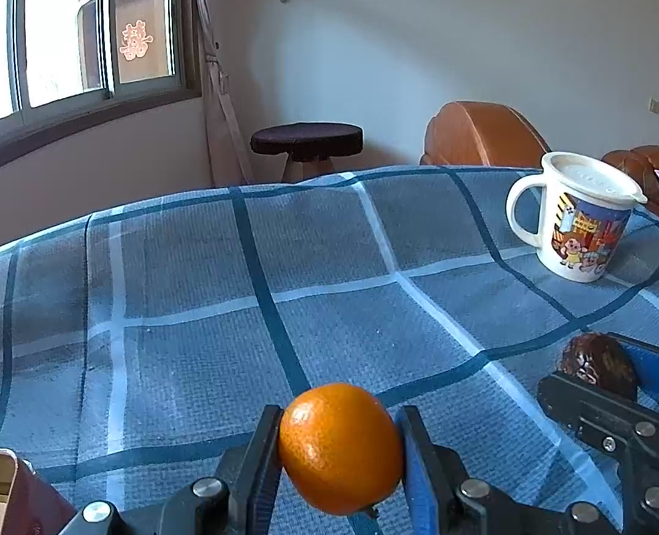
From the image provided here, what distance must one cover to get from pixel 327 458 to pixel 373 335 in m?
0.145

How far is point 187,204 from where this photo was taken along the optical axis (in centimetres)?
29.0

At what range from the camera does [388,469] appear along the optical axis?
3.52 inches

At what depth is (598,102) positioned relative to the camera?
187.3 centimetres

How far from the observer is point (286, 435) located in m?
0.095

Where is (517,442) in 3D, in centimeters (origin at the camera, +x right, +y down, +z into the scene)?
(9.2, 8.2, 15.2)

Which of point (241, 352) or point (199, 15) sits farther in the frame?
point (199, 15)

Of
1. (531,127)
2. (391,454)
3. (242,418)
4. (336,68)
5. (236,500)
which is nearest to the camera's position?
(236,500)

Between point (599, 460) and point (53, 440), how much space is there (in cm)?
29.1

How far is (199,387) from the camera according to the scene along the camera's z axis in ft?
0.628

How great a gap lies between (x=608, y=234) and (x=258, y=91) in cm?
245.3

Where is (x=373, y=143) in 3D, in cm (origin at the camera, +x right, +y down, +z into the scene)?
(28.1, -81.6, 237.6)

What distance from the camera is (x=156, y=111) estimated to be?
65.31 inches

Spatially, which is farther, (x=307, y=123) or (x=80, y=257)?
(x=307, y=123)

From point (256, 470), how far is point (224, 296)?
186 millimetres

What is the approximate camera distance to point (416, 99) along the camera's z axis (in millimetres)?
2179

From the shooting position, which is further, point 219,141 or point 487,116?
point 219,141

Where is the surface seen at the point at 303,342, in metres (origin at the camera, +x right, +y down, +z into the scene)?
(-0.016, 0.045, 0.225)

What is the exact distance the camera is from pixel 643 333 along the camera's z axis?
0.727ft

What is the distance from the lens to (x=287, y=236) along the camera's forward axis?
0.959ft

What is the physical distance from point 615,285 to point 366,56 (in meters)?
2.262

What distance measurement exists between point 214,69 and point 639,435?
244.1cm

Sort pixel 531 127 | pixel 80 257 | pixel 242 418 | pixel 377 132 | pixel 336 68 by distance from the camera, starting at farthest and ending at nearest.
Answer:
pixel 377 132 → pixel 336 68 → pixel 531 127 → pixel 80 257 → pixel 242 418
